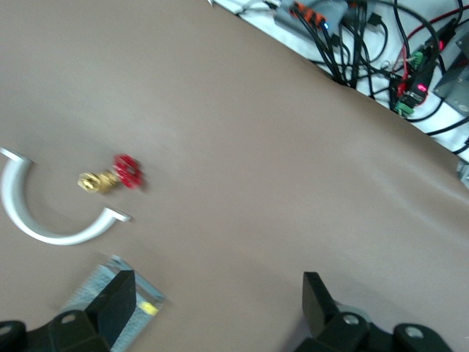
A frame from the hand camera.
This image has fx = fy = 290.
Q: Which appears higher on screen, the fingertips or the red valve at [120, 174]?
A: The red valve at [120, 174].
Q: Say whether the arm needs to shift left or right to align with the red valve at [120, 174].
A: Left.
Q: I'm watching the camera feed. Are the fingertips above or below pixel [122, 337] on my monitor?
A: Above.
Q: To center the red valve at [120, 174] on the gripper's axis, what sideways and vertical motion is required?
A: 15.1 cm to the left, 4.9 cm up.
